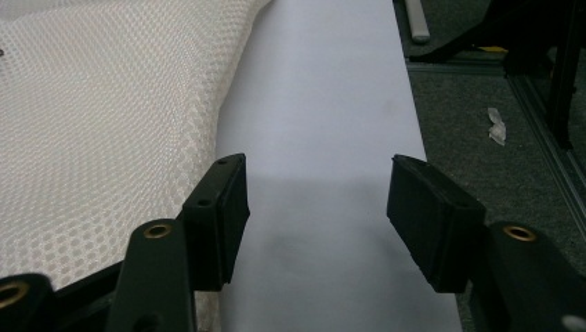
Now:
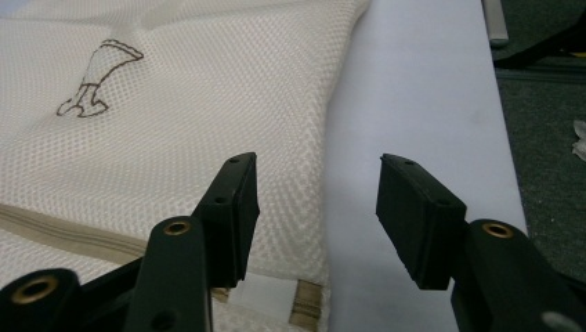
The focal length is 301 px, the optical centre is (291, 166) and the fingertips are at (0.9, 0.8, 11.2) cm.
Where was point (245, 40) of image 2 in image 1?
[128, 31]
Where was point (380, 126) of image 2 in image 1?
[289, 121]
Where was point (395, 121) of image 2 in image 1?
[305, 114]
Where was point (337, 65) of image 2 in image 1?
[232, 56]
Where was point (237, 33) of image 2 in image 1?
[119, 23]
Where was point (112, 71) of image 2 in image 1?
out of view
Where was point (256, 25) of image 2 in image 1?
[141, 13]
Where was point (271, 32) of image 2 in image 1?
[158, 20]
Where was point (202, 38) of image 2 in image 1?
[77, 29]
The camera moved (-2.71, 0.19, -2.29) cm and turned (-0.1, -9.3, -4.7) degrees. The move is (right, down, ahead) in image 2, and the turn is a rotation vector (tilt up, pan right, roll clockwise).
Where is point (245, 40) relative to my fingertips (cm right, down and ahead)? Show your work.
Match in image 1: (128, 31)
Lens distortion: small
Without the rotation = (128, 31) rotated by (0.1, 9.3, 4.7) degrees = (197, 29)
Disparity in x = 197 - 245 = -48 px
Pixels from centre = 197 - 291 = -94 px
Depth = (focal length * move right - pixels from centre * move ahead) / disparity = (301 * (-2.71) - (-94) * (-2.29)) / (-48) = (-815.71 - 215.26) / (-48) = -1030.97 / (-48) = 21.5 cm
Right of the camera = (x - centre x) * depth / focal length = (245 - 291) * 21.5 / 301 = -3.3 cm
Down from the camera = (y - centre y) * depth / focal length = (40 - 166) * 21.5 / 301 = -9.0 cm
From the fingertips = (right, down, depth) - fingertips = (-3.3, -9.0, 21.5) - (0.9, 0.8, 11.2) = (-4.2, -9.8, 10.3) cm
Would closing now pinch that exact spot? no
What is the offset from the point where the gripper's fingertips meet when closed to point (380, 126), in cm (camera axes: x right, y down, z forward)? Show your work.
Match in image 1: (289, 121)
Lens distortion: small
Without the rotation = (289, 121) rotated by (0.1, 9.3, 4.7) degrees = (342, 122)
Disparity in x = 342 - 380 = -38 px
Pixels from centre = 342 - 291 = 51 px
Depth = (focal length * move right - pixels from centre * move ahead) / disparity = (301 * (-2.71) - 51 * (-2.29)) / (-38) = (-815.71 - (-116.79)) / (-38) = -698.92 / (-38) = 18.4 cm
Right of the camera = (x - centre x) * depth / focal length = (380 - 291) * 18.4 / 301 = 5.4 cm
Down from the camera = (y - centre y) * depth / focal length = (126 - 166) * 18.4 / 301 = -2.4 cm
From the fingertips = (right, down, depth) - fingertips = (5.4, -2.4, 18.4) - (0.9, 0.8, 11.2) = (4.5, -3.2, 7.2) cm
Would closing now pinch that exact spot? no
